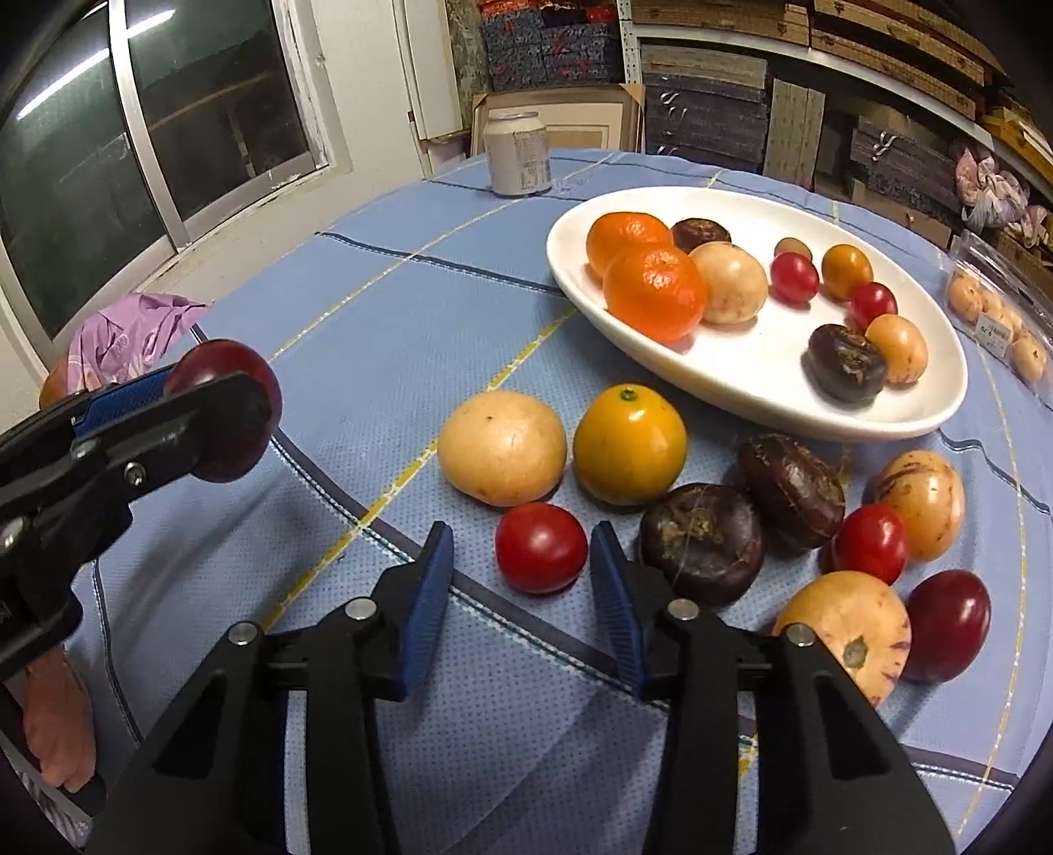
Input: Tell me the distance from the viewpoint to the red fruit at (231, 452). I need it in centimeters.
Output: The depth is 8.5cm.
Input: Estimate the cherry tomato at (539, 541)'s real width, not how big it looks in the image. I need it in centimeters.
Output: roughly 2.6cm
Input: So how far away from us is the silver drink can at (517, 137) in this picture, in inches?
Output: Its depth is about 12.3in.
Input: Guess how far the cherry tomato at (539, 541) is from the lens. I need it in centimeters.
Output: Looks like 10.9cm.
